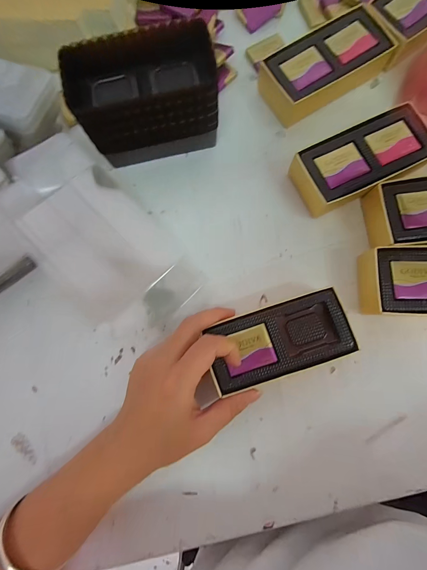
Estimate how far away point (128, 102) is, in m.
0.199
